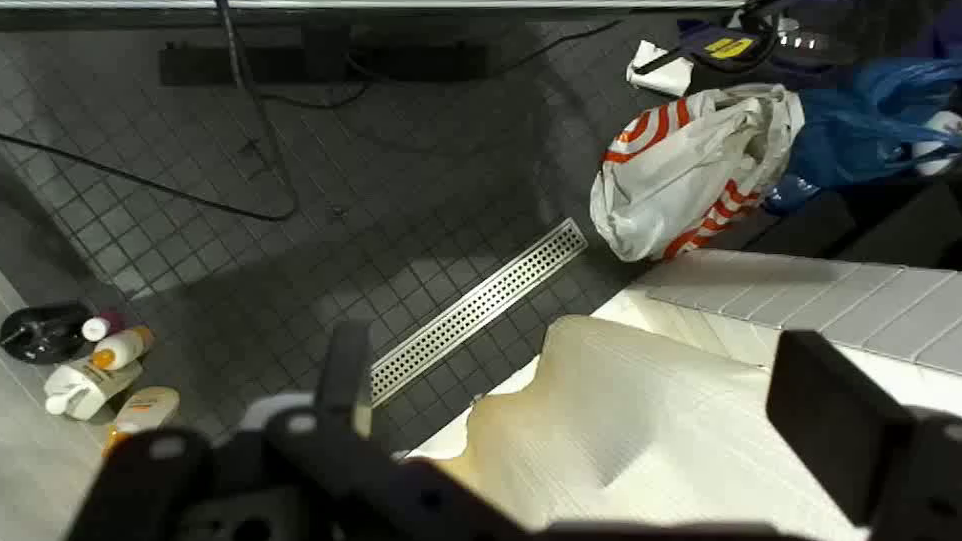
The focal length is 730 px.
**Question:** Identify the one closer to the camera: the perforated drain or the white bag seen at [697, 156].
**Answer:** The white bag

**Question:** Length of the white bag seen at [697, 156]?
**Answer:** 0.44 metres

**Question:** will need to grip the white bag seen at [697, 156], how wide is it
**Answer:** 0.25 metres

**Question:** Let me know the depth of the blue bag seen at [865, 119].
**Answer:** 1.23 metres

